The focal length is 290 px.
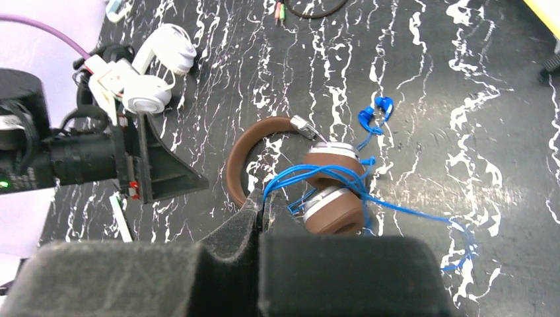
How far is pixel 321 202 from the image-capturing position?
31.7 cm

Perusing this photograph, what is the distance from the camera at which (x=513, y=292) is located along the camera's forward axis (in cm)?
27.8

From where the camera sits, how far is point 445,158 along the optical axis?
1.100 feet

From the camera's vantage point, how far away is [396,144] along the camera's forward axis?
0.365m

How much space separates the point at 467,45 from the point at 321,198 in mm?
269

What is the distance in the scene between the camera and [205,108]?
1.762ft

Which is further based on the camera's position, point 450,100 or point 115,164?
point 450,100

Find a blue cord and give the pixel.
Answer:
[394, 207]

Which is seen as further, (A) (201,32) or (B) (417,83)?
(A) (201,32)

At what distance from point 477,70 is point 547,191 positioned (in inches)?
6.10

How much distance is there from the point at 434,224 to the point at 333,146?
144 mm

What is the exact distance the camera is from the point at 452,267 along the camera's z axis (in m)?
0.304

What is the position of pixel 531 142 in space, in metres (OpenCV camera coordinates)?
(0.268, -0.020, 0.302)

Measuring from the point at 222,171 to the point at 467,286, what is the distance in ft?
1.189

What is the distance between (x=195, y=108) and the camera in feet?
1.802

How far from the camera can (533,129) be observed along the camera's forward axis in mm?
304

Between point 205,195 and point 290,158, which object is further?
point 205,195

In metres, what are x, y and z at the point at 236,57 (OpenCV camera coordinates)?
(-0.084, -0.195, 0.537)
